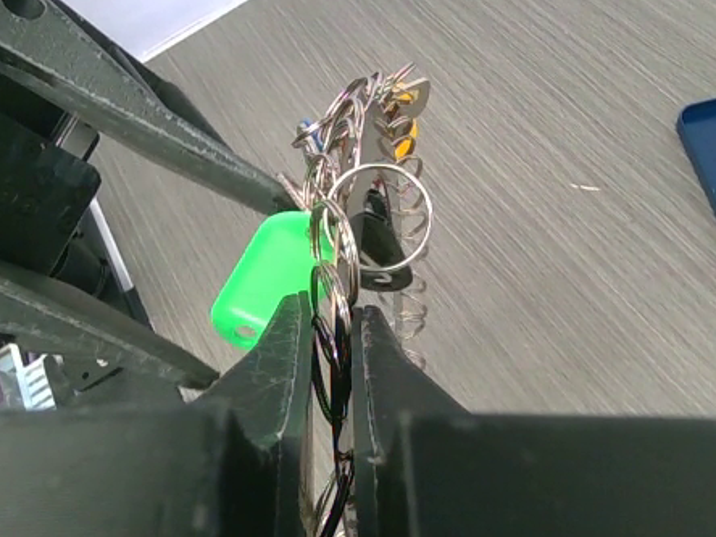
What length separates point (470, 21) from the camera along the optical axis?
0.626 m

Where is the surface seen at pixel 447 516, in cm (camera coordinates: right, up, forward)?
(0.5, -1.5, 4.0)

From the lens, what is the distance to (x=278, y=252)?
145 mm

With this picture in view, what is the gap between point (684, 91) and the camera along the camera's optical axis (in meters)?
0.541

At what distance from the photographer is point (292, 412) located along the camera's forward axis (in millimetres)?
82

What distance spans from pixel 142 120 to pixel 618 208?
1.457ft

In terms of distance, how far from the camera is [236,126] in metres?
0.634

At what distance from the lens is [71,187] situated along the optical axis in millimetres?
195

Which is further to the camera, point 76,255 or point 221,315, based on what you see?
point 76,255

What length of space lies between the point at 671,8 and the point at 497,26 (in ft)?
0.525

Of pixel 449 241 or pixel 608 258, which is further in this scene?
pixel 449 241

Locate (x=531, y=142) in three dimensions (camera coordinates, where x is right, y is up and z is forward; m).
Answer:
(0.152, 0.111, 0.551)

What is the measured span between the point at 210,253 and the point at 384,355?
49.1 cm

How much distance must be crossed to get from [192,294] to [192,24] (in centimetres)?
35.5

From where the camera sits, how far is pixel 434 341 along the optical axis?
0.494 m

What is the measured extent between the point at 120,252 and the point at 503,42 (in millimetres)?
422

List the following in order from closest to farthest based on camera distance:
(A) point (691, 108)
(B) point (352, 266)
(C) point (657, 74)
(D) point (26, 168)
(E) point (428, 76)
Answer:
(B) point (352, 266) → (D) point (26, 168) → (A) point (691, 108) → (C) point (657, 74) → (E) point (428, 76)

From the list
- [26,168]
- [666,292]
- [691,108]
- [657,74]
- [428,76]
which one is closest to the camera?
[26,168]

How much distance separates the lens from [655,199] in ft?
1.656

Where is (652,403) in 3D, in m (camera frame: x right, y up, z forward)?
(0.204, -0.094, 0.442)

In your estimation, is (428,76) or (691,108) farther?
(428,76)

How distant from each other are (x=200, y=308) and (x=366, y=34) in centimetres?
33.0

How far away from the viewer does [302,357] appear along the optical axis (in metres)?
0.104
